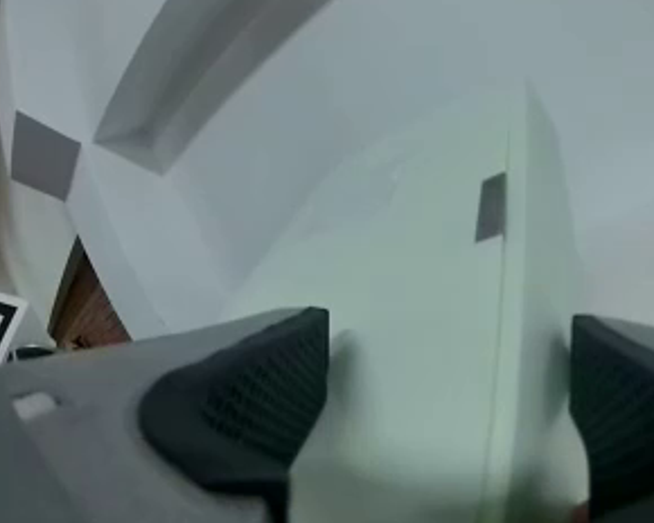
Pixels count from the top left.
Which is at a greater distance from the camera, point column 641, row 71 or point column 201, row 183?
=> Point column 201, row 183.
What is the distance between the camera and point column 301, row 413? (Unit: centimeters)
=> About 10.2 cm.
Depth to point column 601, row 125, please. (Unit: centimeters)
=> About 35.0 cm.
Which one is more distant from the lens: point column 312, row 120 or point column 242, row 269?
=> Point column 242, row 269.
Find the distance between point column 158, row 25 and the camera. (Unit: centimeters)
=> About 60.2 cm.
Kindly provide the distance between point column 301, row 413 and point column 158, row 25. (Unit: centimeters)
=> About 79.0 cm.
